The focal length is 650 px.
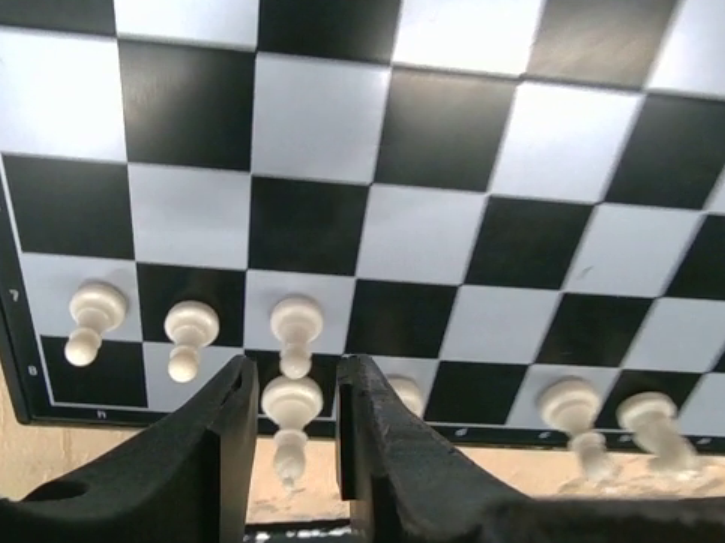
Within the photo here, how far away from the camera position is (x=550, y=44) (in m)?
0.150

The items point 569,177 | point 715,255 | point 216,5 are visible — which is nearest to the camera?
point 216,5

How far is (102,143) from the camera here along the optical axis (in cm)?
15.8

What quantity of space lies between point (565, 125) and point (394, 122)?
43 mm

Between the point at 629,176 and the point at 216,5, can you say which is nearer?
the point at 216,5

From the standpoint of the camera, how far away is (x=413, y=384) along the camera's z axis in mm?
218

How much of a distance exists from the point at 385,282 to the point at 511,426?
0.275ft

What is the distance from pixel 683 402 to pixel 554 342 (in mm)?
62

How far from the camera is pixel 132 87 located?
0.149 metres

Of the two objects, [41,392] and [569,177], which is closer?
[569,177]

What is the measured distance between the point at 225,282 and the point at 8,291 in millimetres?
64

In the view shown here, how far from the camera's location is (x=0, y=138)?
0.155 metres

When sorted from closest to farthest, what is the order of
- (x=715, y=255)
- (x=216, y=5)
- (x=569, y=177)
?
(x=216, y=5) → (x=569, y=177) → (x=715, y=255)

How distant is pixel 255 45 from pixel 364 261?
0.222 ft

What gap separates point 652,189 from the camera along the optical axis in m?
0.176

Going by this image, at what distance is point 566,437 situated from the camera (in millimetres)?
242

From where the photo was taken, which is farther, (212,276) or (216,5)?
(212,276)

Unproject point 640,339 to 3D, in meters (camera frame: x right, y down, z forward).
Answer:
(0.090, 0.022, 0.212)

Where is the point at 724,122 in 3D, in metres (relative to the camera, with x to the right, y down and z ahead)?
(0.092, -0.038, 0.165)

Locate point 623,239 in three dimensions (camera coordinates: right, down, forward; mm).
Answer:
(74, -9, 187)

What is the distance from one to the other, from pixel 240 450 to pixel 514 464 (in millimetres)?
193

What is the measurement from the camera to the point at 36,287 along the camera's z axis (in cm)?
18.4

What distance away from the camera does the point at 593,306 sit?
0.202 m
